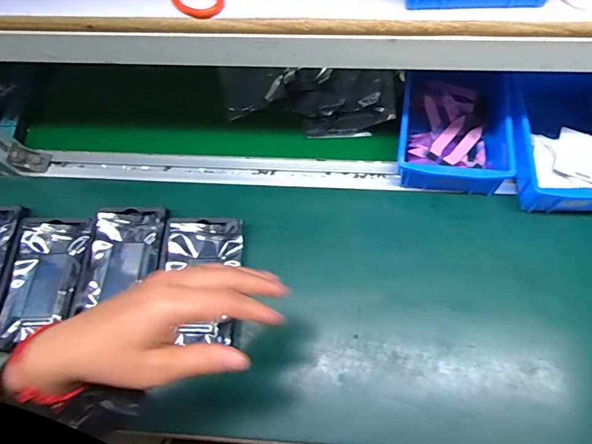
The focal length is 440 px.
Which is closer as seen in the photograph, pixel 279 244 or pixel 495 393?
pixel 495 393

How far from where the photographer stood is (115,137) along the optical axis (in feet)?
2.126

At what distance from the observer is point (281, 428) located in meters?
0.457

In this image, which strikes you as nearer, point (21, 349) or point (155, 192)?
point (21, 349)

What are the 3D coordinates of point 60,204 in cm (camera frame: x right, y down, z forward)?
(-31.5, -2.5, 62.0)

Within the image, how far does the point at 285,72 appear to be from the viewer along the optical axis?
624 millimetres

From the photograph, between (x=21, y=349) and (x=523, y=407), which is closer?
(x=21, y=349)

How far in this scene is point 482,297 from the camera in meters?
0.490

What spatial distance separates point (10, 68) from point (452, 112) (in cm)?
63.3

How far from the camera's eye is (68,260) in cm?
55.5

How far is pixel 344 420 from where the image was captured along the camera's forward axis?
450mm

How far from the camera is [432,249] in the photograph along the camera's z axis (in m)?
0.518

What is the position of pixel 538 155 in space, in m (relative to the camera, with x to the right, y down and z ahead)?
(0.310, -0.085, 0.532)

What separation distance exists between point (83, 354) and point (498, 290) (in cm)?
42.0

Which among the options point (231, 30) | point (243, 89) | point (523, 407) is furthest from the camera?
point (243, 89)

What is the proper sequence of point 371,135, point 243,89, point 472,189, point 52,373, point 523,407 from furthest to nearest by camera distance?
point 243,89 > point 371,135 > point 472,189 > point 523,407 > point 52,373

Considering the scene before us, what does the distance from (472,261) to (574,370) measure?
154mm

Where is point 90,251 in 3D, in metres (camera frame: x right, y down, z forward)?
(-0.247, 0.035, 0.555)

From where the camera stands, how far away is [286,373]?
0.487m

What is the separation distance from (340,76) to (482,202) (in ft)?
0.862

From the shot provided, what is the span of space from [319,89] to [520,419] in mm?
473

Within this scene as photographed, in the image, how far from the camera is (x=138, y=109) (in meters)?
0.753

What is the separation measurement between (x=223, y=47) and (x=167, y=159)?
22.9 cm
